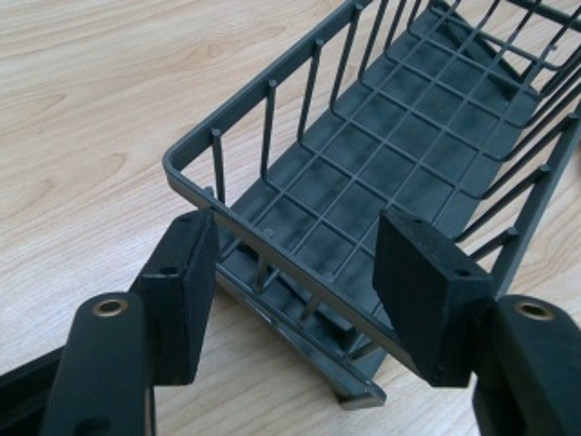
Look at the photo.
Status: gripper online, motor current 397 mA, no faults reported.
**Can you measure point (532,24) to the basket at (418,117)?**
Approx. 172 mm.

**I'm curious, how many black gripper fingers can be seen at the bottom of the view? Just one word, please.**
Two

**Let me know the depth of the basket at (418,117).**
Approx. 243 mm.

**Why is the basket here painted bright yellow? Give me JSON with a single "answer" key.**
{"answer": "The basket isn't bright yellow; it is a dark grey-green colour."}

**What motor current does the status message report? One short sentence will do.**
The motor current is reported as 397 mA.

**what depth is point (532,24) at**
Approx. 329 mm.

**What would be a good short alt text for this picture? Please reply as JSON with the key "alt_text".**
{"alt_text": "A robot gripper reaching over the end of a dark basket with grid-like bars on a wood-grain surface"}

